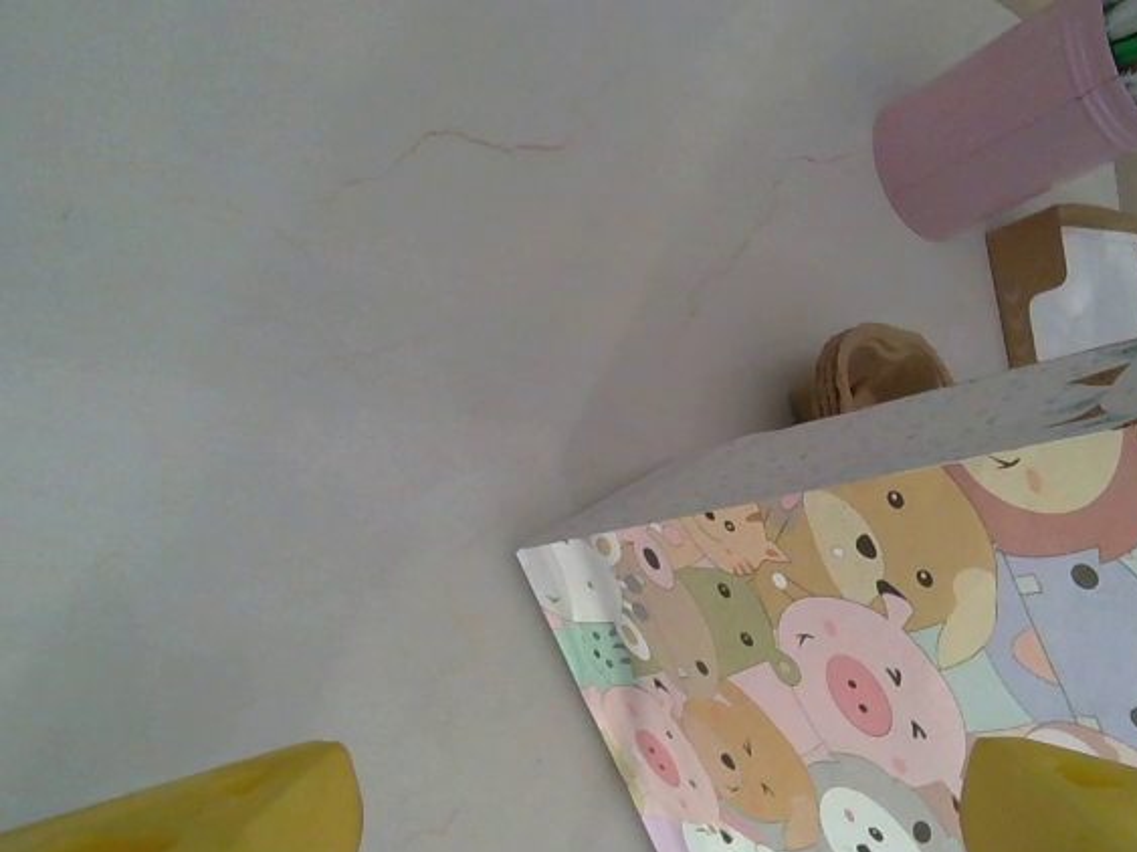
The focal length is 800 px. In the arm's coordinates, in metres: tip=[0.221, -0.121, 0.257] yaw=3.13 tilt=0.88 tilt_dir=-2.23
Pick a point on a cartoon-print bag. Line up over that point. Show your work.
Cartoon-print bag: at (1039, 554)
Going straight down, the gripper lands at: (263, 697)
Gap right in the picture ~ 0.114 m
Gap up in the picture ~ 0.035 m
Picture right, in the arm's axes = (cos(yaw), sin(yaw)) = (cos(3.13), sin(3.13)) = (-1.000, 0.012)
Picture up, in the arm's axes = (-sin(yaw), cos(yaw)) = (-0.012, -1.000)
Move = gap right * picture right + gap up * picture up = 0.114 * (-1.000, 0.012) + 0.035 * (-0.012, -1.000) = (-0.114, -0.034) m
Goal = tip + move = (0.221, -0.121) + (-0.114, -0.034) = (0.107, -0.155) m
Distance to move = sqrt((-0.114)**2 + (-0.034)**2) = 0.119 m
Lined up already (within 0.02 m)? 0.119 >= 0.02, so no
